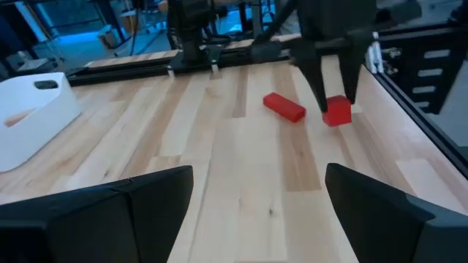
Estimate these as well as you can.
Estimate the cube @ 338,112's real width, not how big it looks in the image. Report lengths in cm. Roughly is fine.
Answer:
3
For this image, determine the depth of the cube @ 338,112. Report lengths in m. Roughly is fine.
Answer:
0.30
